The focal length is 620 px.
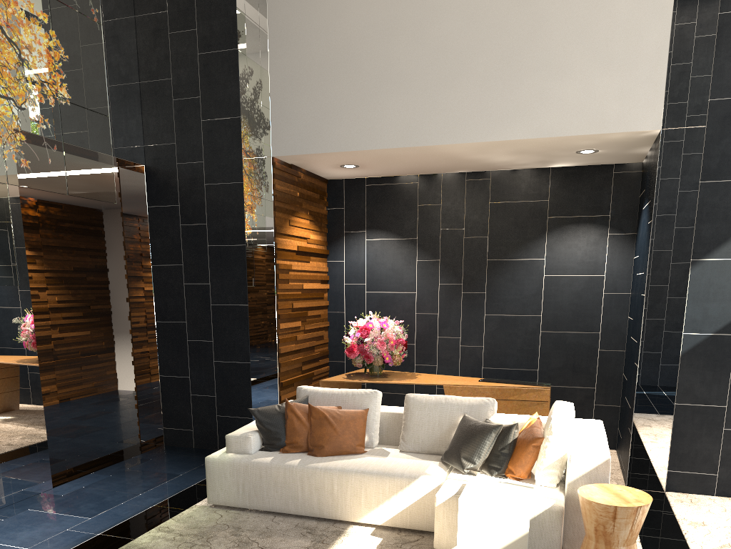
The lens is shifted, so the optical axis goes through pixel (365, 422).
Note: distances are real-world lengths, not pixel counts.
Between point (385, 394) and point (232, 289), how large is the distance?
210 cm

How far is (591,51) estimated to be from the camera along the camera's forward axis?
15.1 ft

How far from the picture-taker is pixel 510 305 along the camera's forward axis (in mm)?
6419

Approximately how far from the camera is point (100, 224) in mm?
9429

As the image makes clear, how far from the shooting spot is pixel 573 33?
15.2ft

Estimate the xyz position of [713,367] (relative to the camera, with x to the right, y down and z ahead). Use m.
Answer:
(2.71, -0.43, 4.79)

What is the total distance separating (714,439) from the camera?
4894 millimetres

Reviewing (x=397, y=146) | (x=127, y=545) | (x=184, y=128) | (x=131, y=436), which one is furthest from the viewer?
(x=131, y=436)

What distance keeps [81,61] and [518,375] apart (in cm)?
468

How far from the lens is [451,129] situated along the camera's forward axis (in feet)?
16.5

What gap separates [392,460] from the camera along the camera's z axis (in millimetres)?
4479

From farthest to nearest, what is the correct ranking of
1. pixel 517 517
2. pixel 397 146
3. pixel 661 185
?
1. pixel 397 146
2. pixel 661 185
3. pixel 517 517

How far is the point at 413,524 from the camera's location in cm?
419

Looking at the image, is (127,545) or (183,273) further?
(183,273)

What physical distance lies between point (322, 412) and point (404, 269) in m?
2.72

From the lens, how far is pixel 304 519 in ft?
14.7

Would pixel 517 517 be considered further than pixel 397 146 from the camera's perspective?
No

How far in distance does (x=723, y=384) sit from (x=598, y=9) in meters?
2.96

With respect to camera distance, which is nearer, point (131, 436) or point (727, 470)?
point (727, 470)

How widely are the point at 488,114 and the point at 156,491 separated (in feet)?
13.4

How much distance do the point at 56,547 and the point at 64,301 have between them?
5995mm

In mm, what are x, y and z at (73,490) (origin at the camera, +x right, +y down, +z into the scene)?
(-2421, 565, 5111)

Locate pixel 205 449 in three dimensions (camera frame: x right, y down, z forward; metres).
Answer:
(-1.66, 0.28, 6.42)
